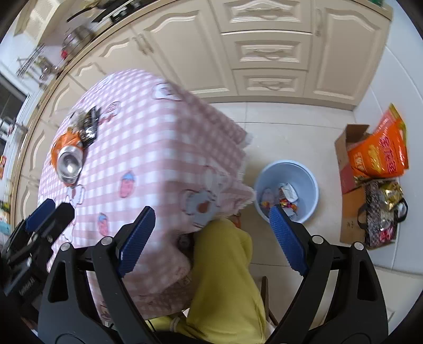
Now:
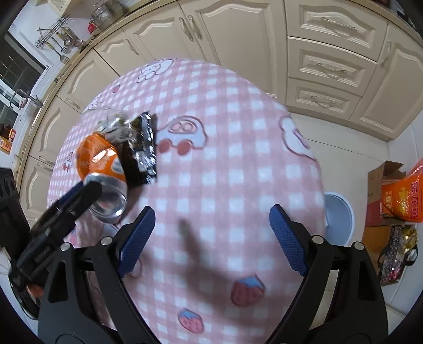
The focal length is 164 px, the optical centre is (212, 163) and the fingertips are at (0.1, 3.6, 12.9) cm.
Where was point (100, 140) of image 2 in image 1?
[68, 135]
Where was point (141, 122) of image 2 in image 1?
[91, 114]
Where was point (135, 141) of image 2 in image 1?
[88, 126]
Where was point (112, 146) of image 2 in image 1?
[75, 135]
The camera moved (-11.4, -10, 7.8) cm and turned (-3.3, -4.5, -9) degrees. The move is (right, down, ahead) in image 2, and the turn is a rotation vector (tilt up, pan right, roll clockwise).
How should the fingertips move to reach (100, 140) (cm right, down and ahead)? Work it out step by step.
Same point in image 1: (68, 135)
Lens distortion: too large to triangulate
Depth by eye ≈ 14.9 cm
Right of the camera ≈ -12.3 cm
Down from the camera ≈ -2.5 cm
Offset = (right, down, depth) - fingertips = (-12.3, -2.5, 14.9) - (0.1, 3.6, 12.9) = (-12.4, -6.1, 2.0) cm
Between the fingers? no
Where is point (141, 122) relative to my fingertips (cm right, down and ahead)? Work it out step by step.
Same point in image 1: (91, 114)
Lens distortion: too large to triangulate
Depth by eye ≈ 17.5 cm
Right of the camera ≈ -8.4 cm
Down from the camera ≈ -4.7 cm
Offset = (right, down, depth) - fingertips = (-8.4, -4.7, 17.5) - (0.1, 3.6, 12.9) = (-8.5, -8.3, 4.6) cm
Between the fingers? no
